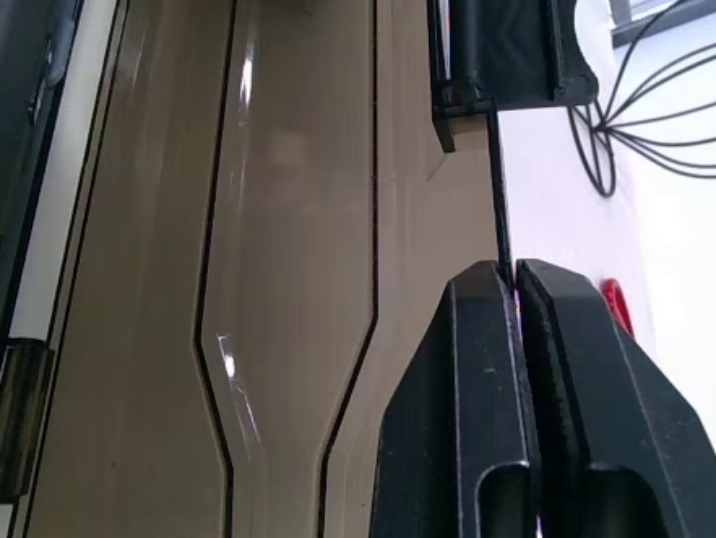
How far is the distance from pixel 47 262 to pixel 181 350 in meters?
0.038

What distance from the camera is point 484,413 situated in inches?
2.53

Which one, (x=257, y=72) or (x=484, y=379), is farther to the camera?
(x=257, y=72)

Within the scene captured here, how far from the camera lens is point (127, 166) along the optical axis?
0.168 metres

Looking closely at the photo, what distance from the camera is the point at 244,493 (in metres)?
0.136

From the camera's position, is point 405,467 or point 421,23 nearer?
point 405,467

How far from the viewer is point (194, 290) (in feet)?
0.505

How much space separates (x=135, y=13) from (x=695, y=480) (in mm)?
175

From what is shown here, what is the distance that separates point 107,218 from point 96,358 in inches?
1.35

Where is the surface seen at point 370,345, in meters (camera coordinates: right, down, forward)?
(0.003, 0.016, 0.132)

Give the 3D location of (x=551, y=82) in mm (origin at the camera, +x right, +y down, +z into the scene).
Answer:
(37, -36, 119)

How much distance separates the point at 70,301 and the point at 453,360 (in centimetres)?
11.4

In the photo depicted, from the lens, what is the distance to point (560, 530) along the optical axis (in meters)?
0.064

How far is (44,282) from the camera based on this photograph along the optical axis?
6.07 inches

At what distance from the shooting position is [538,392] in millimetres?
71

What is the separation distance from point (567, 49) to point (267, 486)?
0.349 ft

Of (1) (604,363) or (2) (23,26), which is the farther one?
(2) (23,26)

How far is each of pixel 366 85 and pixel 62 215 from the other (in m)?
0.080

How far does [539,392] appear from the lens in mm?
70

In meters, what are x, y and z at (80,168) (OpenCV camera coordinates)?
(-0.069, -0.025, 0.167)

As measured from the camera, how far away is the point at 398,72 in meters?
0.143
